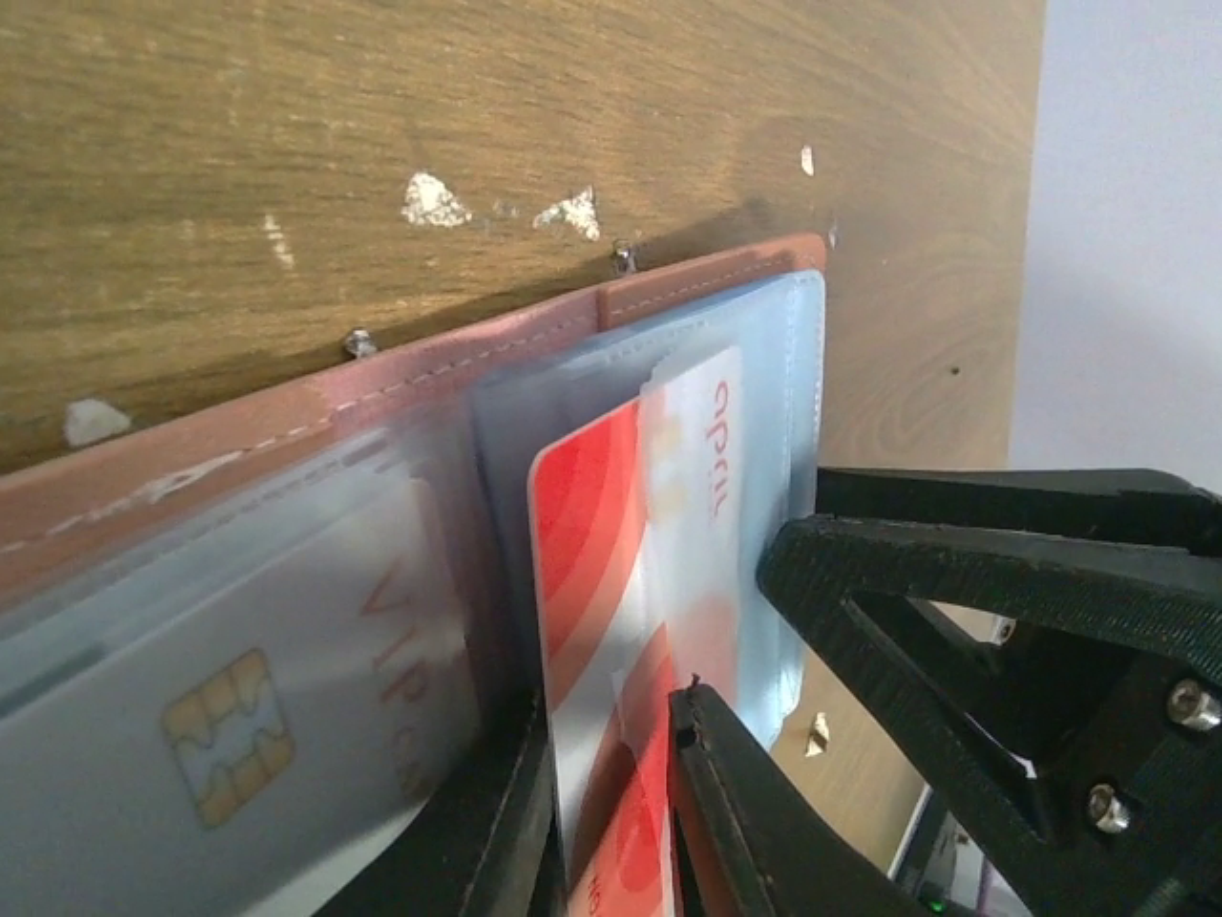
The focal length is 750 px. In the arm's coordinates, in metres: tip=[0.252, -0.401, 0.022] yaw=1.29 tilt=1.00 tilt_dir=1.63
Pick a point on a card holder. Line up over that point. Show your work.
Card holder: at (260, 644)
Going straight down, the gripper lands at: (614, 735)
Gap right in the picture: about -0.040 m
Gap up in the picture: about 0.025 m
Picture right, in the arm's axes = (cos(yaw), sin(yaw)) = (cos(1.29), sin(1.29)) = (0.277, 0.961)
Picture up, in the arm's axes = (-sin(yaw), cos(yaw)) = (-0.961, 0.277)
Move = gap right * picture right + gap up * picture up = -0.040 * (0.277, 0.961) + 0.025 * (-0.961, 0.277) = (-0.035, -0.032) m
New position = tip + move = (0.252, -0.401) + (-0.035, -0.032) = (0.217, -0.433) m
Length of the move = sqrt((-0.035)^2 + (-0.032)^2) = 0.047 m
Lined up already (within 0.02 m)? 0.047 >= 0.02, so no
